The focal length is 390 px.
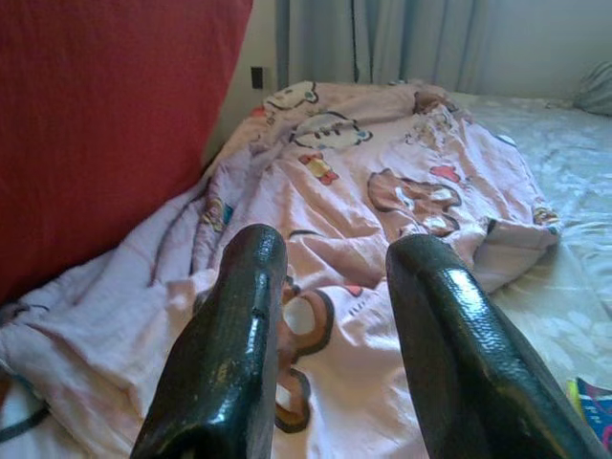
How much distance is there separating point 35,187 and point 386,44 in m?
1.206

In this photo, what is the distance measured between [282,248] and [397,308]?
0.033 metres

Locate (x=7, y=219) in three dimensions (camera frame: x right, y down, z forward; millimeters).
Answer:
(-285, -13, 361)

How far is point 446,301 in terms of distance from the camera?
0.225 ft

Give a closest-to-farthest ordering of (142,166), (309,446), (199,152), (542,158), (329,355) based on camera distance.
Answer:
1. (309,446)
2. (329,355)
3. (142,166)
4. (199,152)
5. (542,158)

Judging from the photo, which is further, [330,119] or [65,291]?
[330,119]

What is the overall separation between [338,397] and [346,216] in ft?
1.052

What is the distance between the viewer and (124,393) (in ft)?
1.127

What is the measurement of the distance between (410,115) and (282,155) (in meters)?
0.416

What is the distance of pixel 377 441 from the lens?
0.355 meters

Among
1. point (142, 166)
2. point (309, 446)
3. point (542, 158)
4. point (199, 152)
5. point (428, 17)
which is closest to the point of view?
point (309, 446)

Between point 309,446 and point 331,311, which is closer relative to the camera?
point 309,446

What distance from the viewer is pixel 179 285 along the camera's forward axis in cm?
42.6

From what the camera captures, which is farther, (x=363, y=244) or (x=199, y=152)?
(x=199, y=152)

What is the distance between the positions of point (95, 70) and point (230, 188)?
13.16 inches

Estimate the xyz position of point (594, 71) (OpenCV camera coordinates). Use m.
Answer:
(0.850, -0.484, 1.142)

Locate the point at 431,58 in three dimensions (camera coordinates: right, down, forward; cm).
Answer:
(41.3, -58.9, 129.5)

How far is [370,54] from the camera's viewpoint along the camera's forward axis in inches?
52.24

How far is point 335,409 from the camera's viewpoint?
0.378 meters

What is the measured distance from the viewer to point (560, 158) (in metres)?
0.926

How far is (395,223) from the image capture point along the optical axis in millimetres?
630

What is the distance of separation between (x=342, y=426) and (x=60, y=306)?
31.7 cm

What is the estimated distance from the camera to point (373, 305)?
0.432 m
